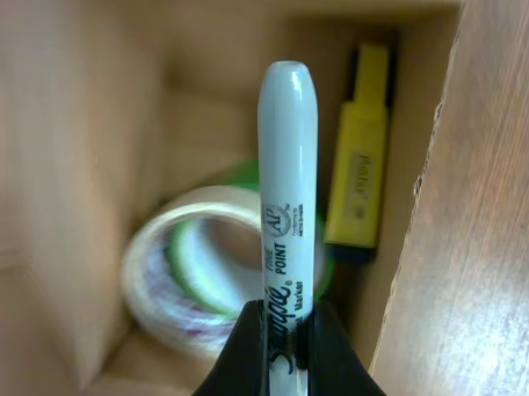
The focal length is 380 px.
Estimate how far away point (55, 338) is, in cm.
30.7
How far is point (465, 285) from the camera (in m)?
0.266
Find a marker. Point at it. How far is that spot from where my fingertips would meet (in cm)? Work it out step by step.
Where the fingertips would meet: at (290, 321), depth ≈ 9.5 cm
Marker: at (287, 105), depth ≈ 7.4 cm
Ahead = object depth - fingertip depth = 7.4 - 9.5 = -2.1 cm
Right of the fingertips ≈ -0.1 cm
Down from the fingertips ≈ -5.0 cm
Straight-line distance = √(ahead² + right² + down²) = √((-2.1)² + (-0.1)² + (-5.0)²) = 5.4 cm
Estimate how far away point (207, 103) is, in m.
0.234
